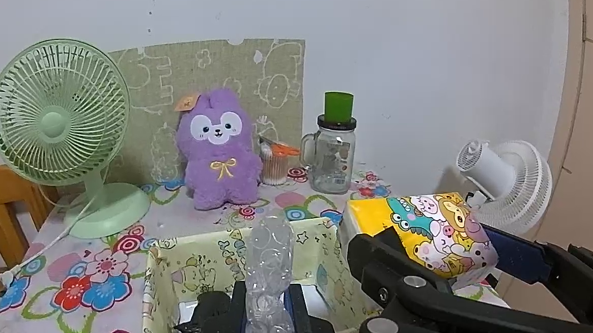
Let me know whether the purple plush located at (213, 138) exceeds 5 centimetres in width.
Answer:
yep
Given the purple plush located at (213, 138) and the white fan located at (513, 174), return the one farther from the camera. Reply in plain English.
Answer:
Of the purple plush located at (213, 138) and the white fan located at (513, 174), the one with the larger depth is the white fan.
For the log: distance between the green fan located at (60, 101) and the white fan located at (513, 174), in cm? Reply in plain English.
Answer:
The segment joining the green fan located at (60, 101) and the white fan located at (513, 174) has a length of 94.8 centimetres.
